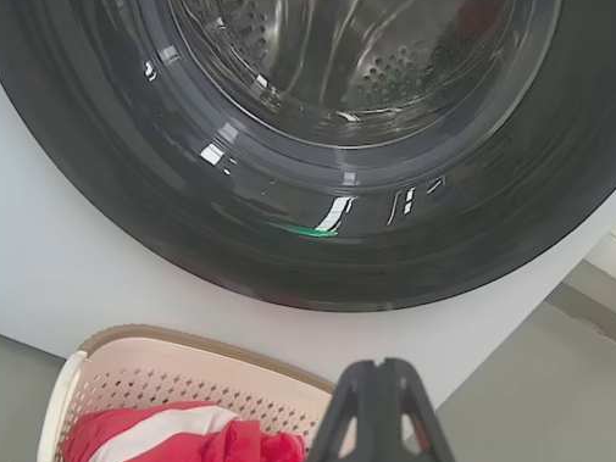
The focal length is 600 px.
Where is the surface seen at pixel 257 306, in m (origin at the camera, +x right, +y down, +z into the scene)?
(-0.045, 0.073, 0.564)

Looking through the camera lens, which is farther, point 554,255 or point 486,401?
point 486,401

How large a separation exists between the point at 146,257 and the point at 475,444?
57.6 centimetres

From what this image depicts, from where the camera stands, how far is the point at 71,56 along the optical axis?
1.423 feet

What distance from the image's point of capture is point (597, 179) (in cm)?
42.7

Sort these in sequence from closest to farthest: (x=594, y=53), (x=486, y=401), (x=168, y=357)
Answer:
(x=594, y=53) → (x=168, y=357) → (x=486, y=401)

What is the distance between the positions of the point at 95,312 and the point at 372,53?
348 mm

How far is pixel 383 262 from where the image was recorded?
0.481 m

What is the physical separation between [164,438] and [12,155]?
0.257 metres

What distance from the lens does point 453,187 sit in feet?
1.547

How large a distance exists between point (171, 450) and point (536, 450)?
683mm

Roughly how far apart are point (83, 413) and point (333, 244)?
0.274m

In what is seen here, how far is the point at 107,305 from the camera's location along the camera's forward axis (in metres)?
0.577

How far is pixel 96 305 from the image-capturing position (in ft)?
1.897

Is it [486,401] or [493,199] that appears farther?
[486,401]

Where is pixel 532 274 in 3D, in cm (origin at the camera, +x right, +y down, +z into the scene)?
(20.5, 4.1, 52.4)

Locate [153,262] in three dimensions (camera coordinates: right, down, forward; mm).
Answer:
(-135, 30, 546)

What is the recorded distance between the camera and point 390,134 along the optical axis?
0.504m

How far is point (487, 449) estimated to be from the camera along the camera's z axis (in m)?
0.855

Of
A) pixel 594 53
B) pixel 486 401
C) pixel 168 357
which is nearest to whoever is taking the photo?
pixel 594 53

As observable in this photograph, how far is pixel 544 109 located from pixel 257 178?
0.229 meters

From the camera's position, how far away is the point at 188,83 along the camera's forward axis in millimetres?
494
